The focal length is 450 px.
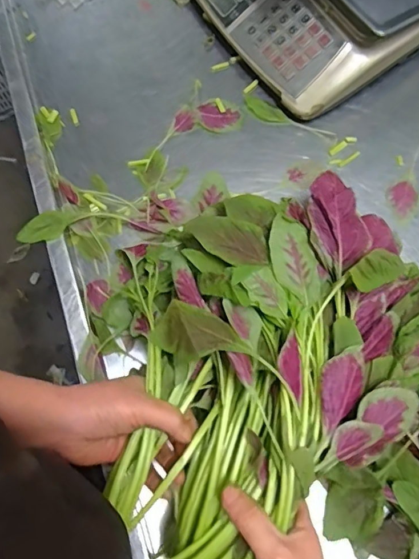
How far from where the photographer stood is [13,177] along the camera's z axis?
1.330 meters

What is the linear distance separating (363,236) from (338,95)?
0.717 ft

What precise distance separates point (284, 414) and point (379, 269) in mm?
165

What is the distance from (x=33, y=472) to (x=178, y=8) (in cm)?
66.3

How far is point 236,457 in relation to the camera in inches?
15.75

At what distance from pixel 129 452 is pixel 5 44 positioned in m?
0.540

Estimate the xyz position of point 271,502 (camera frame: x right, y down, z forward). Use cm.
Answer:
(4.6, 16.6, 37.1)

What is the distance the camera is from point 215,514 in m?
0.389

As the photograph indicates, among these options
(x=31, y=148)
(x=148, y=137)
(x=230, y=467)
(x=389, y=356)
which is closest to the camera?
(x=230, y=467)

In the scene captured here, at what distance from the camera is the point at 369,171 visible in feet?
1.880

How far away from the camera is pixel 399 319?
46.6cm

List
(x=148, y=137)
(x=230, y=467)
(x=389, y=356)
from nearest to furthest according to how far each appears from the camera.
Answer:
(x=230, y=467) < (x=389, y=356) < (x=148, y=137)

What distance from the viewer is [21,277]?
1270mm

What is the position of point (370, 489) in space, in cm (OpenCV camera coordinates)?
(15.3, 19.6, 47.0)

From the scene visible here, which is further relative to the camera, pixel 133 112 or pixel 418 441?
pixel 133 112

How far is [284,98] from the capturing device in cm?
57.4

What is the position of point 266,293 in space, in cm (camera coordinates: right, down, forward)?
(4.9, 0.9, 39.8)

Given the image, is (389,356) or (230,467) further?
(389,356)

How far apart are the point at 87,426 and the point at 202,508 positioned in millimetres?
116

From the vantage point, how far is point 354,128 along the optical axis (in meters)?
0.589

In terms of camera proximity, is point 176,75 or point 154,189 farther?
point 176,75

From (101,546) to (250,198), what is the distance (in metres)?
0.345

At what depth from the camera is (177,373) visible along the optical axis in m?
0.414
